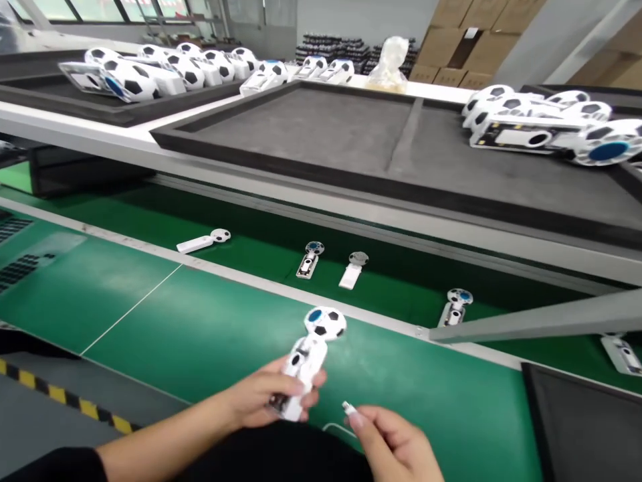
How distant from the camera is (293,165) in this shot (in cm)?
21.5

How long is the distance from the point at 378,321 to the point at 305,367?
15.07 inches

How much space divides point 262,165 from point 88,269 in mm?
849

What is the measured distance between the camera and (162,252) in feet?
2.307

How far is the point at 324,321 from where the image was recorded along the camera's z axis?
0.318 m

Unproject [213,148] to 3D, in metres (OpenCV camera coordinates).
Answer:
(-0.119, -0.135, 0.228)

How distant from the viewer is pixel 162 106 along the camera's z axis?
1.011 ft

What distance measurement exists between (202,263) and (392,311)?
0.645 metres

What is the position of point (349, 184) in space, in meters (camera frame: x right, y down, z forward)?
(0.029, -0.077, 0.218)

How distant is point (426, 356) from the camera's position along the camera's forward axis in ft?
1.810

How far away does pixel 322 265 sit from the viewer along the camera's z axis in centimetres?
75.2

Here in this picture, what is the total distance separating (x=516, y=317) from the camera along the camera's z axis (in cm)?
36.3

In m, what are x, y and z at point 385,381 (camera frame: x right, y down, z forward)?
(0.156, 0.456, 0.516)

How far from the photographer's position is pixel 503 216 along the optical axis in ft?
0.653

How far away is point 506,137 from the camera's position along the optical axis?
0.959 feet
